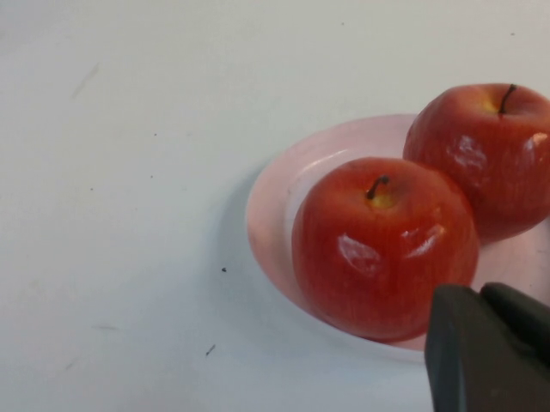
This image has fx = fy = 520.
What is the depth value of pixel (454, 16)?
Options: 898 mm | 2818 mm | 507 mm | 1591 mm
507 mm
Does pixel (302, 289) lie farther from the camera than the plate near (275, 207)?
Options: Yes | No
No
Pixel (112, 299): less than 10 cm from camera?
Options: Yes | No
No
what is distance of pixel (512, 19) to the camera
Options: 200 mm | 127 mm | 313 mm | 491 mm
491 mm
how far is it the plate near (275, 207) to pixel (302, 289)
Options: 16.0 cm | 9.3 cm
9.3 cm
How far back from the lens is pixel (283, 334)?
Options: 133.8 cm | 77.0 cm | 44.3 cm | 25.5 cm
25.5 cm
